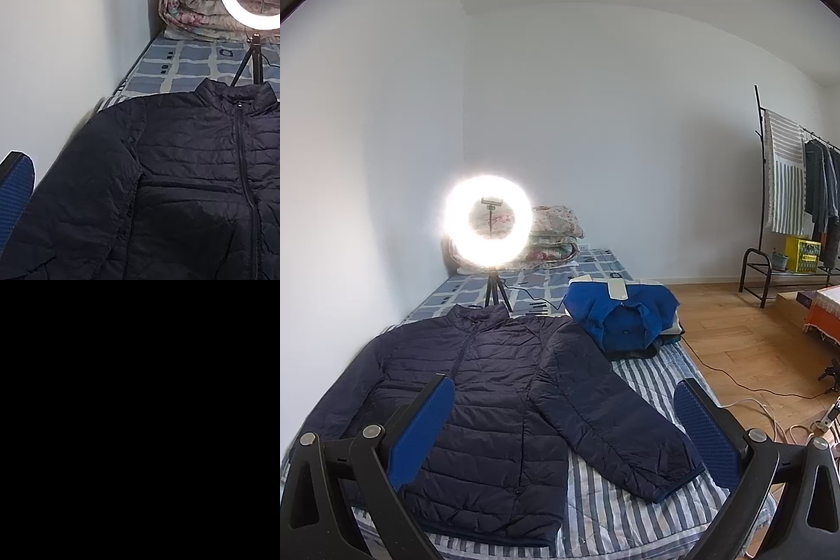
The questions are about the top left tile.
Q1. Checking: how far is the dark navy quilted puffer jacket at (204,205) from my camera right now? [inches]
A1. It's roughly 20.4 in from the lens.

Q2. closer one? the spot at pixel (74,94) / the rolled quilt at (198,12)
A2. The spot at pixel (74,94) is closer to the camera.

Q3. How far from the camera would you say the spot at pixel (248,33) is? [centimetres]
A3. 130.7 cm or so.

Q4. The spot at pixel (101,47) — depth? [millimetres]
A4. Estimated at 851 mm.

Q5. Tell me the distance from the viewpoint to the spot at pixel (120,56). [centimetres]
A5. 101.4 cm or so.

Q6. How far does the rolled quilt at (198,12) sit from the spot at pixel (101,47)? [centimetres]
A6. They're about 63.0 cm apart.

